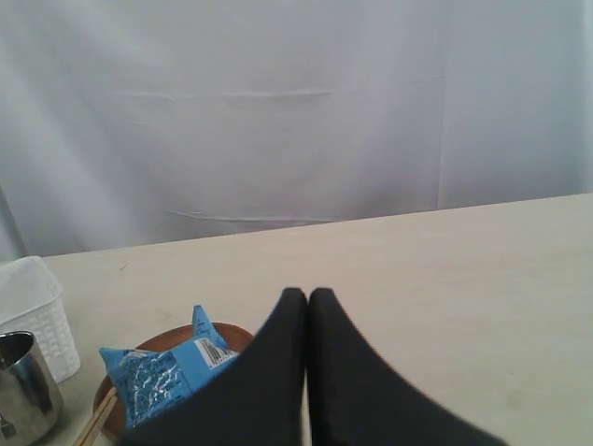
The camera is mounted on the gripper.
Of point (233,251) and the steel cup at (21,387), which sits deeper in the scene? I think point (233,251).
Guess how far point (537,35) is from the lens. Measure in cm. The camera is 76.6 centimeters from point (537,35).
Depth estimate for point (439,325), please. Measure in cm. About 45.1 centimeters from the camera.
